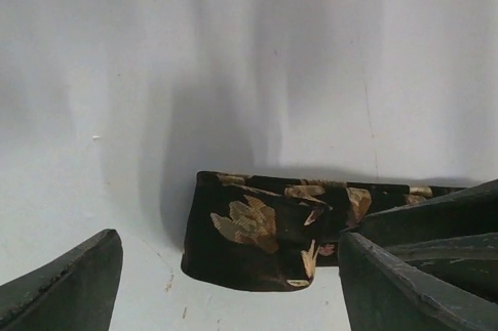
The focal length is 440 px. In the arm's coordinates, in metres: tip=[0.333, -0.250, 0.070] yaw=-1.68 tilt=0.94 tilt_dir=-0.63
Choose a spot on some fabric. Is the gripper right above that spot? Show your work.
Fabric: at (267, 221)
Spot straight below the gripper: (149, 216)
Offset right in the picture ≈ 0.036 m
Offset up in the picture ≈ 0.000 m
Picture right, in the arm's axes = (cos(yaw), sin(yaw)) = (cos(-1.68), sin(-1.68)) = (-0.109, -0.994)
Picture up, in the arm's axes = (-sin(yaw), cos(yaw)) = (0.994, -0.109)
Move = offset right × picture right + offset up × picture up = 0.036 × (-0.109, -0.994) + 0.000 × (0.994, -0.109) = (-0.004, -0.036) m
New position = tip + move = (0.333, -0.250) + (-0.004, -0.036) = (0.329, -0.286) m
Distance to move = √((-0.004)² + (-0.036)²) = 0.036 m
Lined up (within 0.02 m)? 0.036 ≥ 0.02, so no
